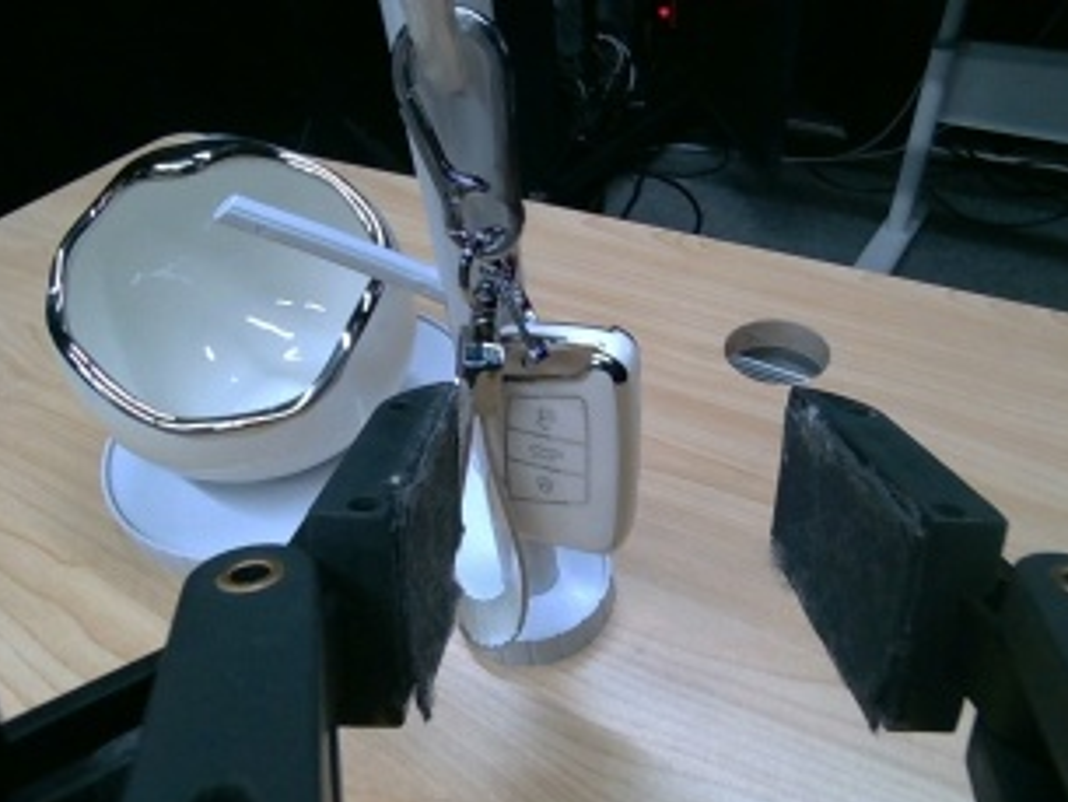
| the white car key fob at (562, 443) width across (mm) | 35 |
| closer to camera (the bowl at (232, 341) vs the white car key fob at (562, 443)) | white car key fob |
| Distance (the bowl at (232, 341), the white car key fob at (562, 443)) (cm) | 21.6 |
